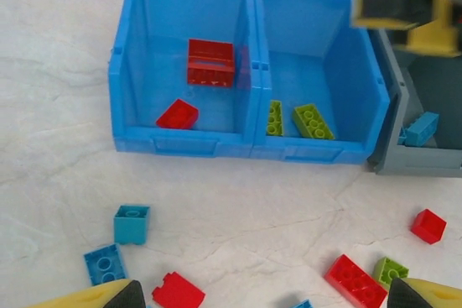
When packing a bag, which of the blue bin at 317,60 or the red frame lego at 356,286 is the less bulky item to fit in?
The red frame lego
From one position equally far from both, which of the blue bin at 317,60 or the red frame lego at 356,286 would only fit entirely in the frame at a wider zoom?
The blue bin
